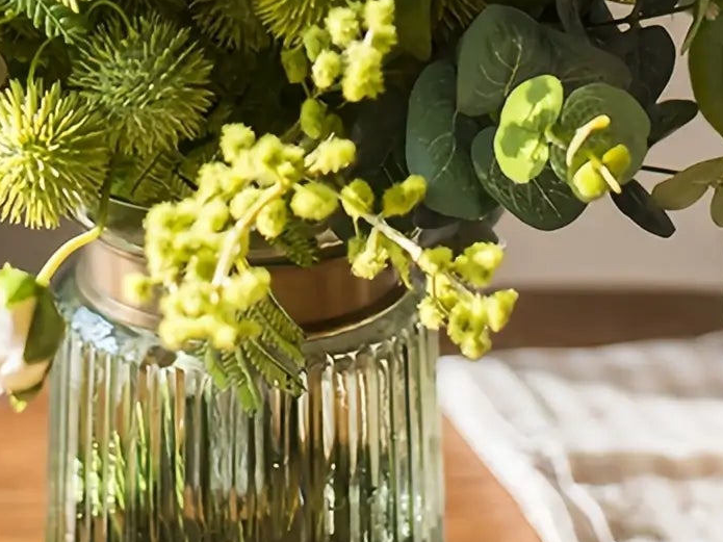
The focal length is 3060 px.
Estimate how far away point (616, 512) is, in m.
1.35
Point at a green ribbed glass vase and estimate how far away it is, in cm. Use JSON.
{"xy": [242, 540], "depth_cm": 112.7}
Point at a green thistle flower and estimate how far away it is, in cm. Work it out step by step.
Location: (145, 82)
Edge pixels: (106, 24), (183, 138)
Apparent size = sqrt((183 - 106)^2 + (138 - 24)^2) = 138 px
Real size ≈ 4.5 cm
Distance = focal length * real size / apparent size = 3060 * 4.5 / 138 = 99.8 cm
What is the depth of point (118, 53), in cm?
100.2
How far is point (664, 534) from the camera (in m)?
1.33
